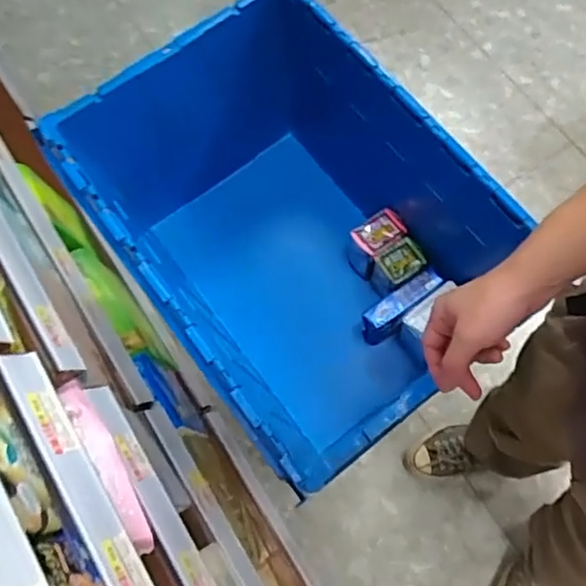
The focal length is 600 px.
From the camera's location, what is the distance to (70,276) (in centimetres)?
110.5

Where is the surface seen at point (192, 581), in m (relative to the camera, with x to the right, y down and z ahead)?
(-0.113, 0.327, 0.694)

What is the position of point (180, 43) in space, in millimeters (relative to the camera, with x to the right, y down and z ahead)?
(-160, -357, 851)

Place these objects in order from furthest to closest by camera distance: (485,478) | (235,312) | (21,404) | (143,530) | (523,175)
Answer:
1. (523,175)
2. (485,478)
3. (235,312)
4. (143,530)
5. (21,404)

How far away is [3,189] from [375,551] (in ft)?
3.60

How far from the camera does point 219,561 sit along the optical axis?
919 millimetres

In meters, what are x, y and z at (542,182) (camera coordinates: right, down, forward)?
(0.707, -0.312, 1.663)

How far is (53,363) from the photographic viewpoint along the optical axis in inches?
28.45

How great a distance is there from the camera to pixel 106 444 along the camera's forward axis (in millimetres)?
713

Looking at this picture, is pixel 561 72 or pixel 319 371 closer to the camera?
pixel 319 371

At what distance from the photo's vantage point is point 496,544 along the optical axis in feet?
4.63

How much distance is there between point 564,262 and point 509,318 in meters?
0.06

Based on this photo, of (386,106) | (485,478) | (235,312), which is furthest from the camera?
(485,478)

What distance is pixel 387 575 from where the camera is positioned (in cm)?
139.2

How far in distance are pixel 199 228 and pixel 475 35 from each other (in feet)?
4.32

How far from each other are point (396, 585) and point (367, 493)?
0.689 feet

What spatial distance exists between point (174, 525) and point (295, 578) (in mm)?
643

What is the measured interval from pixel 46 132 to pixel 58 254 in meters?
0.36

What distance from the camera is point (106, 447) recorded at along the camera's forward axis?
0.71 metres

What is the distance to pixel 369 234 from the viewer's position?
3.272ft

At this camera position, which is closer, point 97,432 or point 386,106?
point 97,432

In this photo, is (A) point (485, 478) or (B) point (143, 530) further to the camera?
(A) point (485, 478)

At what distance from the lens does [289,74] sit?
1.05 metres
